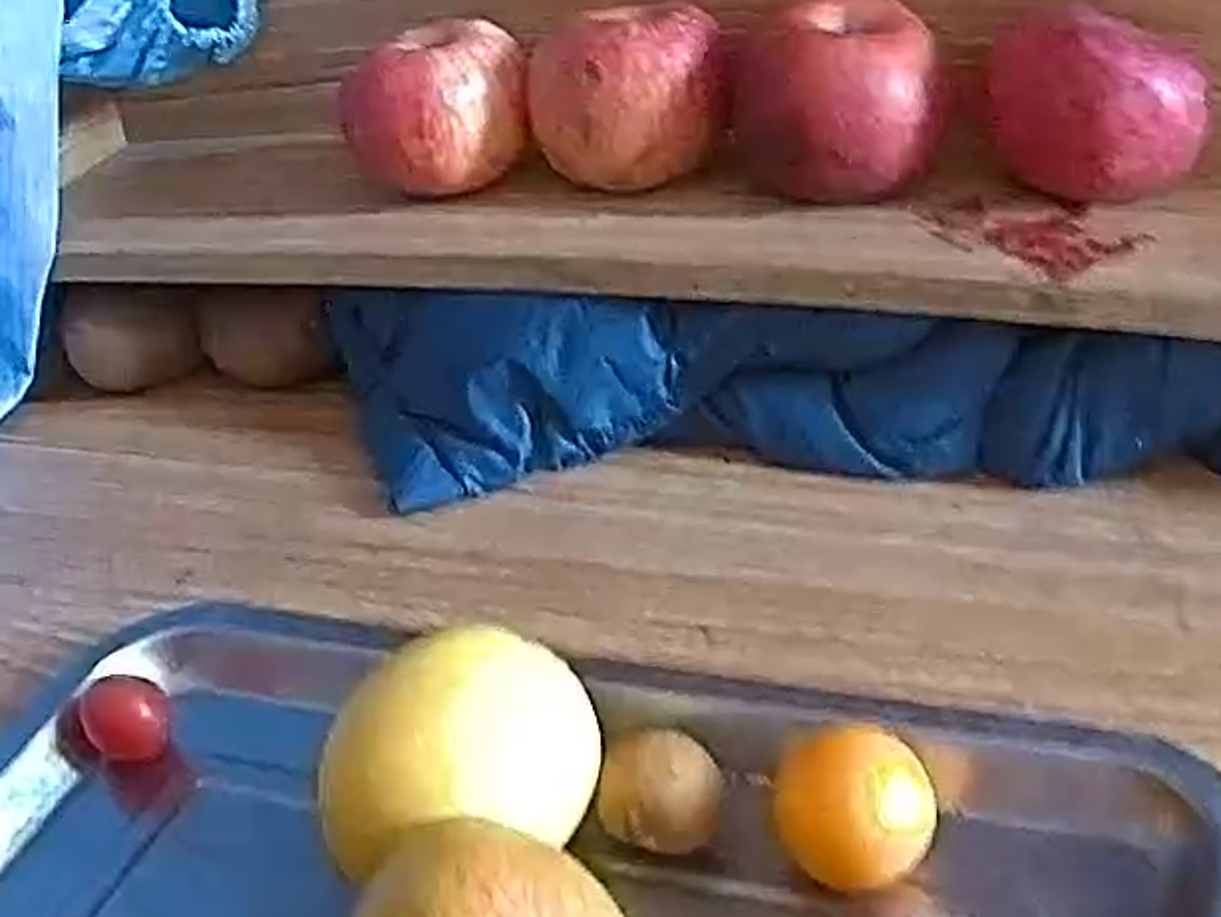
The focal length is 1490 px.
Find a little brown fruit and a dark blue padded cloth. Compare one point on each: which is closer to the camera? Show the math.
Little brown fruit: at (663, 788), depth ≈ 31.1 cm
Dark blue padded cloth: at (971, 406), depth ≈ 41.6 cm
Depths: 31.1 < 41.6
Closer to the camera: little brown fruit
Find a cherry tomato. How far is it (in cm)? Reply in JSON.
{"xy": [120, 719], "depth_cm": 36.5}
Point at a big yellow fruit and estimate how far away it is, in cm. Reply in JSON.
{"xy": [458, 748], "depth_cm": 29.1}
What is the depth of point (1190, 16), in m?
0.406
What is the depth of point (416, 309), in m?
0.467
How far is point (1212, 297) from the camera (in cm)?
36.0
